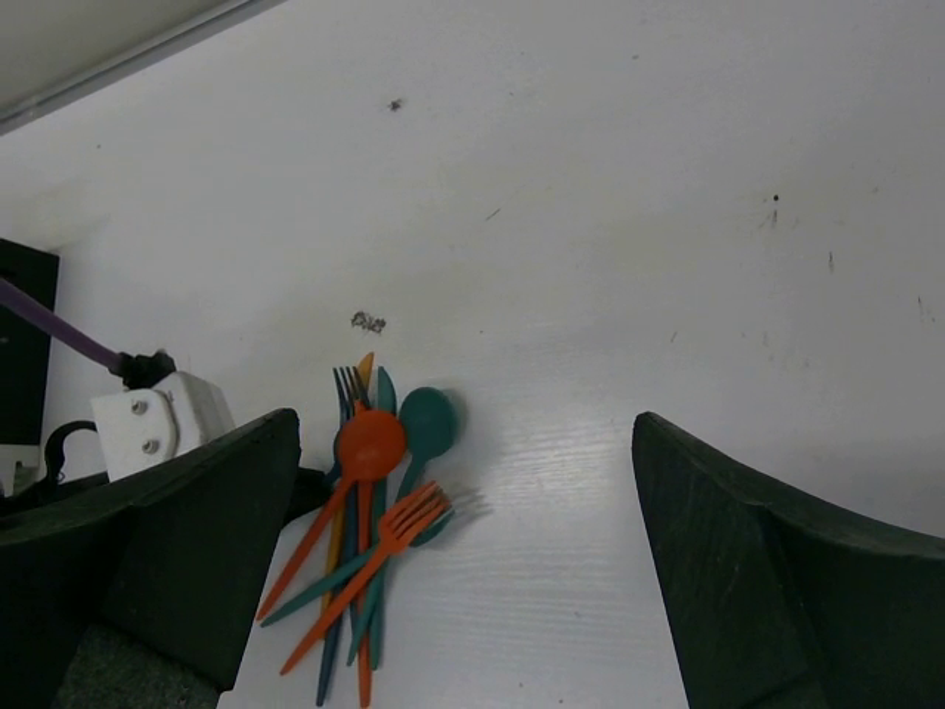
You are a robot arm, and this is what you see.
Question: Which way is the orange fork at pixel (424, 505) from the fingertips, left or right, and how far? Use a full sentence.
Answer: The lateral offset of the orange fork at pixel (424, 505) from the gripper fingertips is 2.9cm left.

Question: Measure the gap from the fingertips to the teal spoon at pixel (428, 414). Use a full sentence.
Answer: From the fingertips, the distance to the teal spoon at pixel (428, 414) comes to 21.1cm.

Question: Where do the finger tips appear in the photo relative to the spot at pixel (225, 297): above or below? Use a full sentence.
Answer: In the photo, the finger tips are below the spot at pixel (225, 297).

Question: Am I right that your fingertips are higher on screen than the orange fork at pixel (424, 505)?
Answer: Yes.

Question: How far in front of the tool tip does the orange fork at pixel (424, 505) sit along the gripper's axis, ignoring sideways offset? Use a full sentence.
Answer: To be level with the orange fork at pixel (424, 505), the gripper must still advance 6.3cm.

